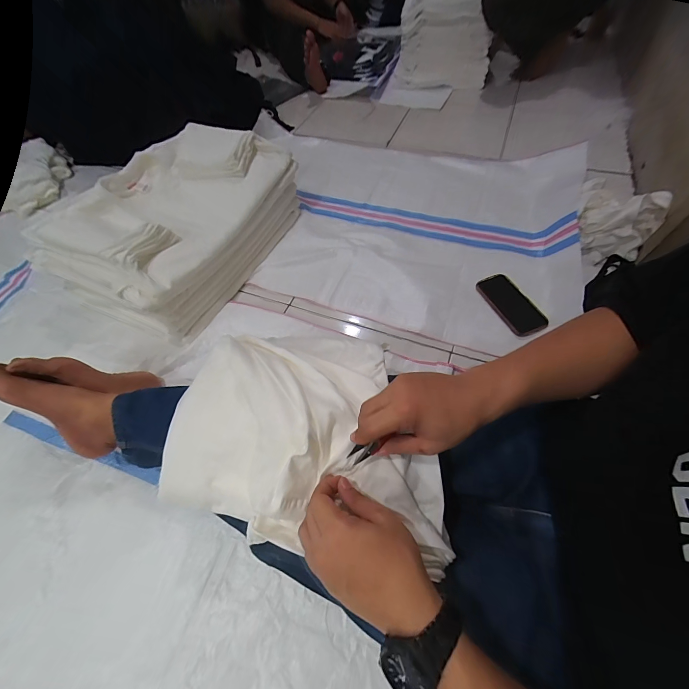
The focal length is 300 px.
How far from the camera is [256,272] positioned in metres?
0.792

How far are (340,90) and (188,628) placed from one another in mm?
1696

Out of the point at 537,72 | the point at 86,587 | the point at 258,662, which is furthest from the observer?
the point at 537,72

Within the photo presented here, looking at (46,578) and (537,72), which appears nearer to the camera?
(46,578)

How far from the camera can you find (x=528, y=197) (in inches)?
36.08

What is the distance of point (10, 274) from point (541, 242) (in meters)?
1.449

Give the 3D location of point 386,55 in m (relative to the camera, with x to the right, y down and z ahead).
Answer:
(0.180, -1.223, 1.271)

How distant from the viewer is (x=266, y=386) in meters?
0.374

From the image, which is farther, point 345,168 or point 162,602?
point 345,168

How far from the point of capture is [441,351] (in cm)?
64.6

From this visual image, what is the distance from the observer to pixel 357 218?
87.3cm

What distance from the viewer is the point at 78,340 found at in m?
0.709

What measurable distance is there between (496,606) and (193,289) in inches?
28.13

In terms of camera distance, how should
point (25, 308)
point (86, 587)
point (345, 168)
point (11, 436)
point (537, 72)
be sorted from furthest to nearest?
point (537, 72)
point (345, 168)
point (25, 308)
point (11, 436)
point (86, 587)

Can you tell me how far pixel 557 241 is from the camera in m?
0.734

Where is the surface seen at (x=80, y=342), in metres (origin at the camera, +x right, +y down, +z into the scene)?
(-0.620, -0.005, 0.705)

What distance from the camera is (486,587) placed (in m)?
0.313

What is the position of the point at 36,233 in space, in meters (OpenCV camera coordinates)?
(-0.619, -0.223, 0.603)

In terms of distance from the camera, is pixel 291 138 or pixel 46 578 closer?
pixel 46 578

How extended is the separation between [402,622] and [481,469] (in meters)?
0.195

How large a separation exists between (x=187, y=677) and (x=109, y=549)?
0.222 meters

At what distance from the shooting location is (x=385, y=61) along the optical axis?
1292 millimetres

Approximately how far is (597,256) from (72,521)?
1207 millimetres
